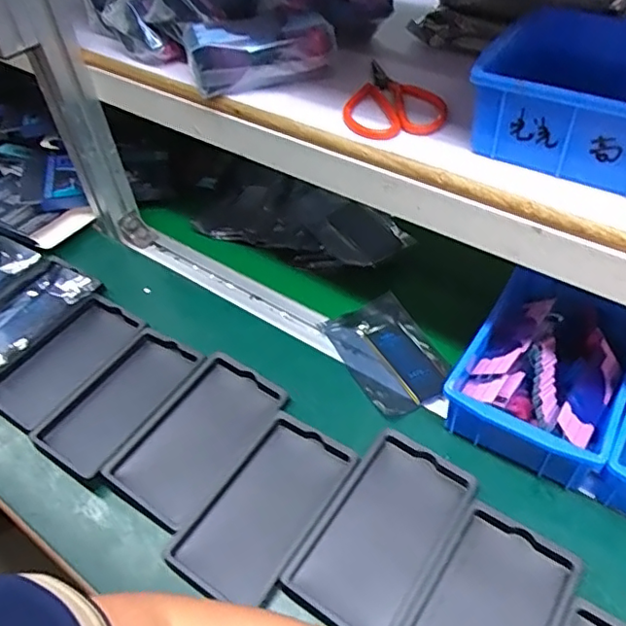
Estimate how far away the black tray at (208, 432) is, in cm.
54.4
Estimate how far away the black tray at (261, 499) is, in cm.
49.4
